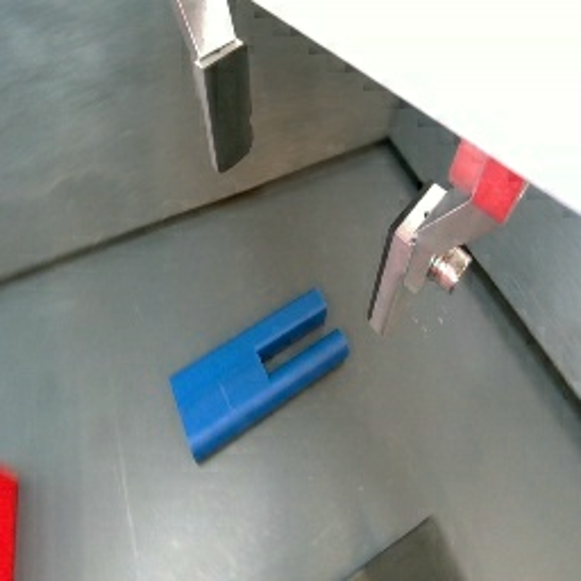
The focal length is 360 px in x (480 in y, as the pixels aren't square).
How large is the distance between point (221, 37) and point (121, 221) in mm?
162

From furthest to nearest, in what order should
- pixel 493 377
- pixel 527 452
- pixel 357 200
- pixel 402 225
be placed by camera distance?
pixel 357 200, pixel 493 377, pixel 527 452, pixel 402 225

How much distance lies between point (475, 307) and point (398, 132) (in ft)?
0.424

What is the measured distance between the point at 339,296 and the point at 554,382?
0.456ft

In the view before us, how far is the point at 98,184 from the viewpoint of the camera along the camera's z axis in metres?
0.246

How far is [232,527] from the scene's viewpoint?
18.1cm

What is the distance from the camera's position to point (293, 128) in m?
0.280

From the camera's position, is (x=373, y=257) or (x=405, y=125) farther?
(x=405, y=125)

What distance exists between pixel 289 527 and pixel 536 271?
0.633 feet

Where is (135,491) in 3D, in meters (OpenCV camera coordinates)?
(-0.079, 0.080, 0.187)

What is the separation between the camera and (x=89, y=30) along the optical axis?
231 millimetres

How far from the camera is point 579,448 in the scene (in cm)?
20.1

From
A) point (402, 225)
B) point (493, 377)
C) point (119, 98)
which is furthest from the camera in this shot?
point (119, 98)

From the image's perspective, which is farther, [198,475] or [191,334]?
[191,334]

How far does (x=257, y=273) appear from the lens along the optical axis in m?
0.252

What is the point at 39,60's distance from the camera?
0.225 meters

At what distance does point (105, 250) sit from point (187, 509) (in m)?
0.154

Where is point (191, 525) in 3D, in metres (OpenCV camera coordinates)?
(-0.047, 0.091, 0.181)

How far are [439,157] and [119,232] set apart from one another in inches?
9.66

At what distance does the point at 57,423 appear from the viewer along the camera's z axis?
0.665 feet

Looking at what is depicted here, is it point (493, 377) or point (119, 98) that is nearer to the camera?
point (493, 377)

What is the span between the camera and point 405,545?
0.154m

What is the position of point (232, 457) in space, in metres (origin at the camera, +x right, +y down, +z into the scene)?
(-0.028, 0.070, 0.196)
